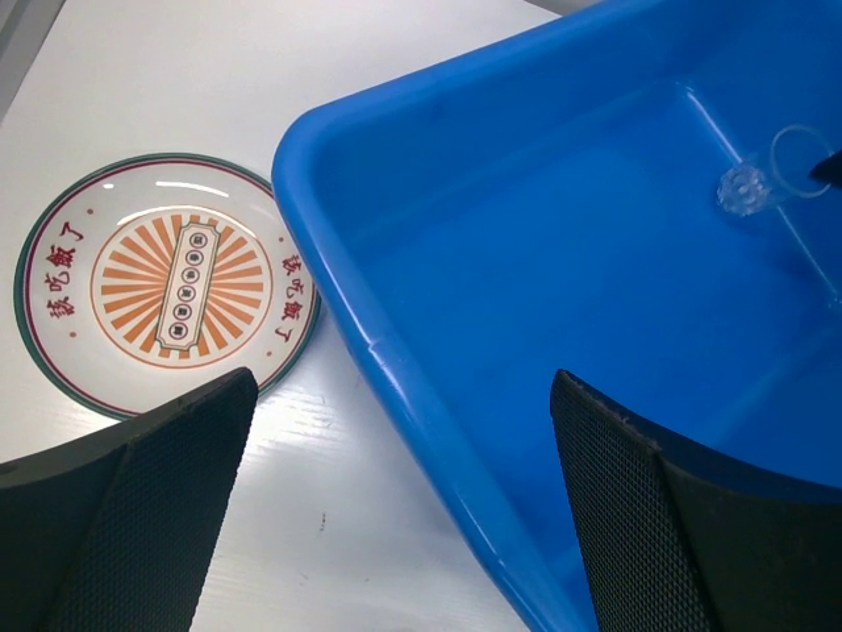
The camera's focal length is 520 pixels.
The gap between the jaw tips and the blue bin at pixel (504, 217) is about 13.1 in.
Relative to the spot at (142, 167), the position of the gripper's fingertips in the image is lower.
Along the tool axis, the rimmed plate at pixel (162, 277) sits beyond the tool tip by 6.9 in.
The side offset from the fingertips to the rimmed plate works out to 7.1 in left.
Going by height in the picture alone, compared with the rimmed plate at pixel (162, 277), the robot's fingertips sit lower.
